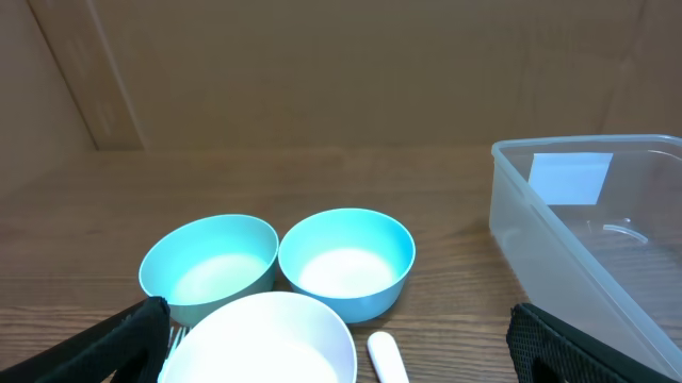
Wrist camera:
sideways and up-down gripper shift to the white bowl seen at <273, 338>:
0.05 m left / 0.14 m down
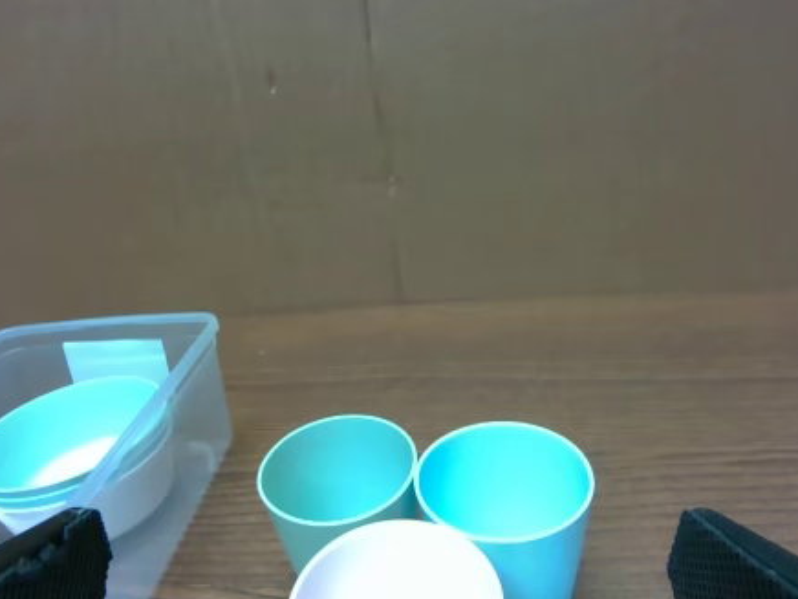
sideways and up-down gripper shift to the white cup seen at <396, 590>:
0.01 m right / 0.11 m down
